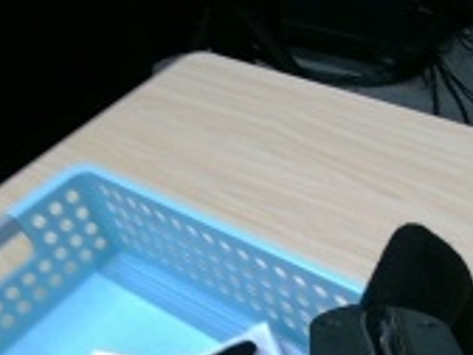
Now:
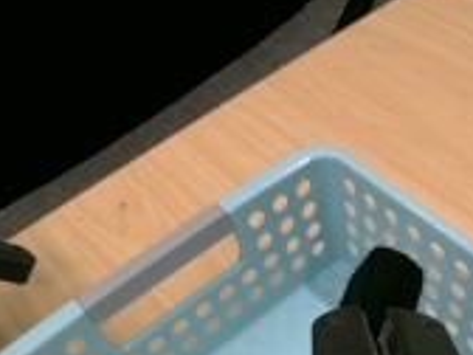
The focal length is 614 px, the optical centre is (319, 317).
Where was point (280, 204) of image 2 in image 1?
[55, 209]
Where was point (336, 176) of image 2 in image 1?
[97, 186]
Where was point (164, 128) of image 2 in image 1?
hidden
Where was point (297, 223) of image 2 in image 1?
[75, 224]
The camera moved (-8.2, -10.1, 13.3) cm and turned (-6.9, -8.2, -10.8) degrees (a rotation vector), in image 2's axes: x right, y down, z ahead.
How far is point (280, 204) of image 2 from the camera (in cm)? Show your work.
Same point in image 1: (55, 209)
Lens distortion: small
Without the rotation = (55, 209) rotated by (6.9, 8.2, 10.8) degrees = (177, 99)
Disparity in y = 99 − 204 = -105 px
Pixels from centre = 99 − 317 = -218 px
Depth = (focal length × move down − pixels from centre × move ahead) / disparity = (614 × (-10.1) − (-218) × 13.3) / (-105) = (-6201.4 − (-2899.4)) / (-105) = -3302 / (-105) = 31.4 cm
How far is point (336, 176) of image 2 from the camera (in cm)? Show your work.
Same point in image 1: (97, 186)
Lens distortion: small
Without the rotation = (97, 186) rotated by (6.9, 8.2, 10.8) degrees = (220, 81)
Disparity in x = 220 − 336 = -116 px
Pixels from centre = 220 − 319 = -99 px
Depth = (focal length × move right − pixels from centre × move ahead) / disparity = (614 × (-8.2) − (-99) × 13.3) / (-116) = (-5034.8 − (-1316.7)) / (-116) = -3718.1 / (-116) = 32.1 cm
